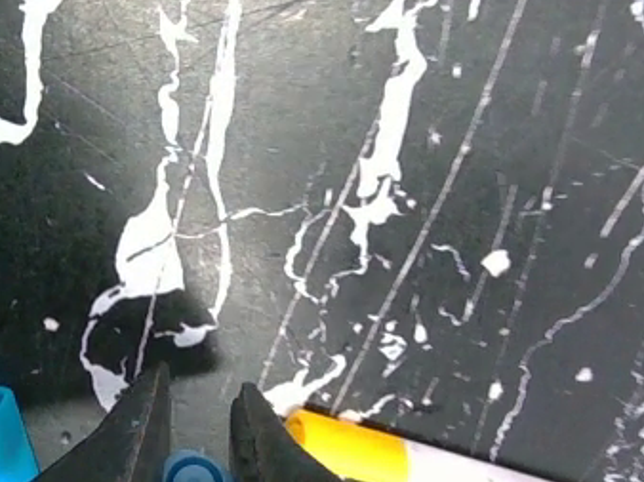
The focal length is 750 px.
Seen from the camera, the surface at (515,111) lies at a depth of 6.4 in.
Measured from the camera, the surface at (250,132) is 5.5 in away.
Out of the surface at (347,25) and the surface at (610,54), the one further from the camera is the surface at (610,54).
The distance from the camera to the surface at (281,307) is 6.2 in.
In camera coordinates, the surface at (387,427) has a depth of 7.2 in.
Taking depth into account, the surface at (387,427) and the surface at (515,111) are 3.1 in apart.
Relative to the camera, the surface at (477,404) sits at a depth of 7.5 in.
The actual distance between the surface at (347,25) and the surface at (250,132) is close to 1.0 in.
